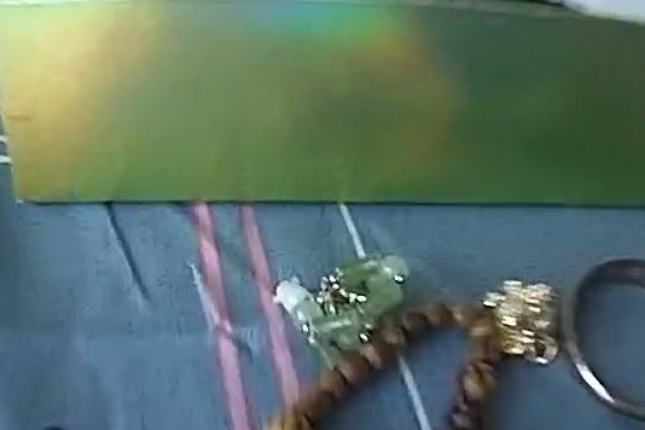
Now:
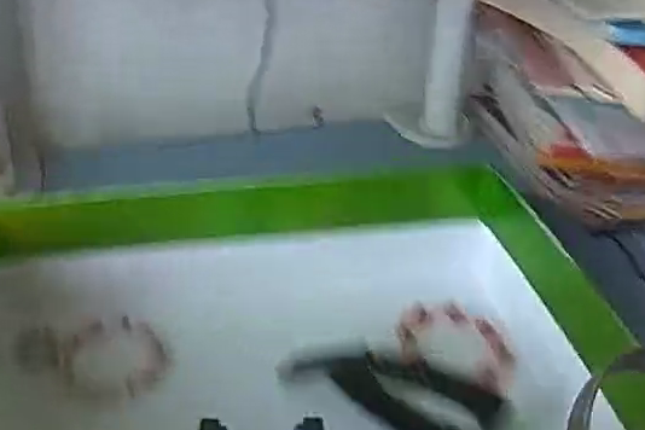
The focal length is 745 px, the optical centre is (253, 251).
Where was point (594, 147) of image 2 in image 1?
out of view
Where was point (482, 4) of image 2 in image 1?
out of view
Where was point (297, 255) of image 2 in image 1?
out of view
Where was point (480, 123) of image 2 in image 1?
out of view
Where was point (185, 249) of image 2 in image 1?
out of view
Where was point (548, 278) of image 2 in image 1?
out of view
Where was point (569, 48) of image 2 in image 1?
out of view
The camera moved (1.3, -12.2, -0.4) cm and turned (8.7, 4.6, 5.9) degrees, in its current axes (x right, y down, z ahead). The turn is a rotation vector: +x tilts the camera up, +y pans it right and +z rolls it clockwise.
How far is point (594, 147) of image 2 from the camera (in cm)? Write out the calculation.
In image 1: out of view, so can't triangulate
Depth ≈ 40.5 cm
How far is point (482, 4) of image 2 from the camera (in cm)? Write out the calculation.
In image 1: out of view, so can't triangulate
Depth ≈ 51.4 cm
